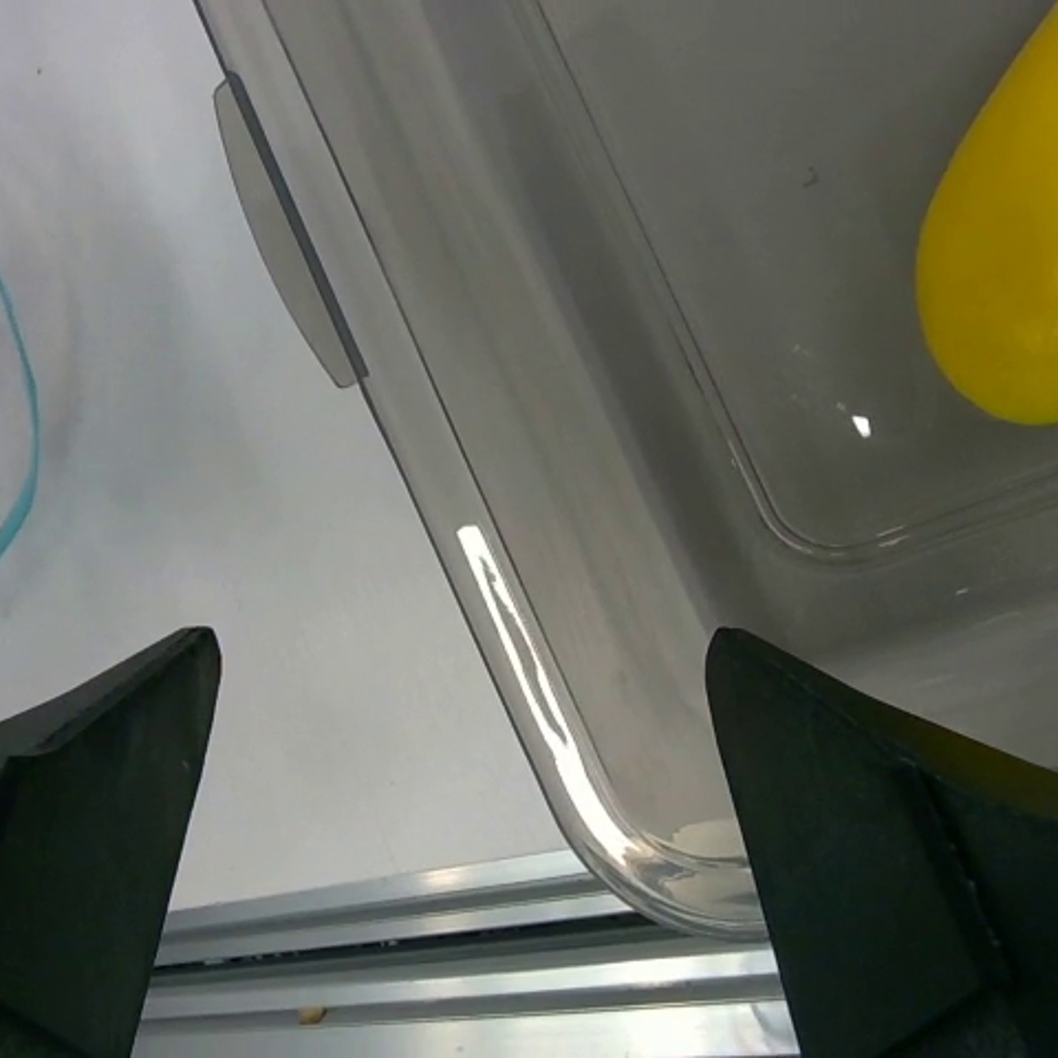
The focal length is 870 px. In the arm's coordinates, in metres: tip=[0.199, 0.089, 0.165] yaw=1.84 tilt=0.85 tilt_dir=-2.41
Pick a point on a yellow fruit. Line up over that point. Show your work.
Yellow fruit: at (1041, 258)
Going straight down, the gripper lands at: (677, 539)
Offset right in the picture ≈ 0.091 m
Offset up in the picture ≈ 0.074 m
Picture right, in the arm's axes = (cos(yaw), sin(yaw)) = (cos(1.84), sin(1.84)) = (-0.266, 0.964)
Picture up, in the arm's axes = (-sin(yaw), cos(yaw)) = (-0.964, -0.266)
Move = offset right × picture right + offset up × picture up = 0.091 × (-0.266, 0.964) + 0.074 × (-0.964, -0.266) = (-0.096, 0.068) m
New position = tip + move = (0.199, 0.089) + (-0.096, 0.068) = (0.103, 0.157) m
Distance to move = √((-0.096)² + 0.068²) = 0.118 m
Already lined up (within 0.02 m)? 0.118 ≥ 0.02, so no
